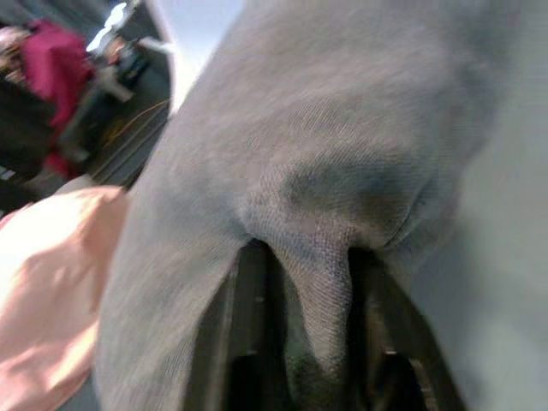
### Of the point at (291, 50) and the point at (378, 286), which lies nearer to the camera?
point at (378, 286)

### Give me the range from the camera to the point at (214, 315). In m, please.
0.070

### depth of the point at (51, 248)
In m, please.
0.490

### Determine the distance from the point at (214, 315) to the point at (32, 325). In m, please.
0.508

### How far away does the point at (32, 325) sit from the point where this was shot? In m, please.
0.453

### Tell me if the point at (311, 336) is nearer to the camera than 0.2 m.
yes

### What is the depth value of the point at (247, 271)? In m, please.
0.076

